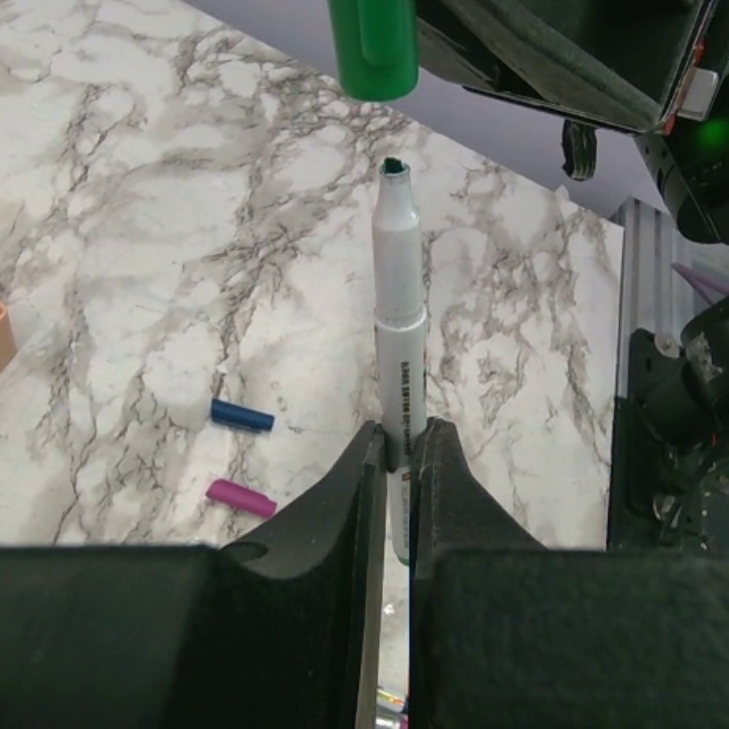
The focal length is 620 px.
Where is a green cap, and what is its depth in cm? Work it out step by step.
Position in the image: (372, 5)
Opposite edges: (334, 38), (416, 33)
Span in pixels = √((416 − 334)² + (38 − 33)²) = 82 px
True span ≈ 1.1 cm
Depth = focal length × true span ÷ span in pixels = 620 × 1.1 ÷ 82 = 8.3 cm
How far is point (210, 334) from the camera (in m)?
0.433
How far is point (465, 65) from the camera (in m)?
0.122
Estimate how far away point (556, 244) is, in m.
0.643
